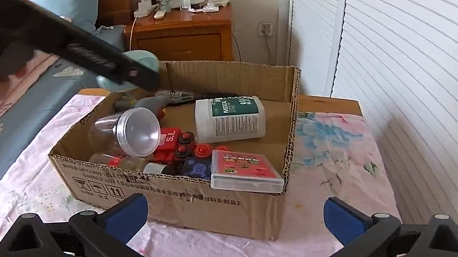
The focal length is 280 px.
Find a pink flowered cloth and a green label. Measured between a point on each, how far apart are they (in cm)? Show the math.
Pink flowered cloth: at (337, 160), depth: about 33.9 cm
Green label: at (245, 105), depth: about 33.3 cm
Gap across the image: about 13.7 cm
Depth gap = 33.9 - 33.3 = 0.6 cm
Distance = sqrt(gap across the image^2 + depth gap^2) = sqrt(13.7^2 + 0.6^2) = 13.7 cm
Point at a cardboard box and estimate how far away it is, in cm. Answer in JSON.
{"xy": [179, 201], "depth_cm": 23.6}
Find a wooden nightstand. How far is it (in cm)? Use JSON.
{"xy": [183, 35], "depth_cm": 110.9}
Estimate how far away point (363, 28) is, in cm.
56.3
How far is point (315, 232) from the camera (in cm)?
26.0
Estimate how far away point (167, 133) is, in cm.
31.9
